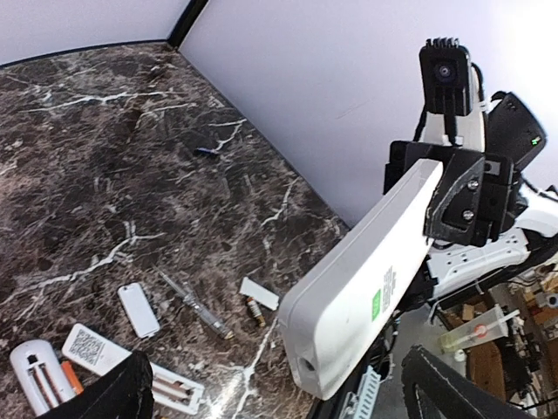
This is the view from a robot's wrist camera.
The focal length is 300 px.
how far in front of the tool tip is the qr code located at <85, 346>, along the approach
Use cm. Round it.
~9 cm
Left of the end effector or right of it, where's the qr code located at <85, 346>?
left
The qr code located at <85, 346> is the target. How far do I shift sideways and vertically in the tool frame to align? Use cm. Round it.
left by 18 cm and down by 12 cm
